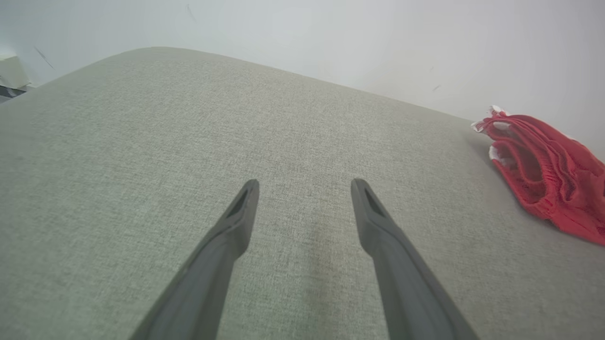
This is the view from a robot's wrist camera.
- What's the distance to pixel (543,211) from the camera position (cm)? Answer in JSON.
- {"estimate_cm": 19.1}
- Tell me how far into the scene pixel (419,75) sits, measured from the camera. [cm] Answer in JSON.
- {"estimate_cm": 52.2}
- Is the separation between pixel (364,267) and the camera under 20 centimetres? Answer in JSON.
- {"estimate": true}
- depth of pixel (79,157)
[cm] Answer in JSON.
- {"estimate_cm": 16.5}
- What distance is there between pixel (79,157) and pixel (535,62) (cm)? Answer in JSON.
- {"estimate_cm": 78.1}
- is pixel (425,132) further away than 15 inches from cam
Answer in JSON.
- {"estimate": false}
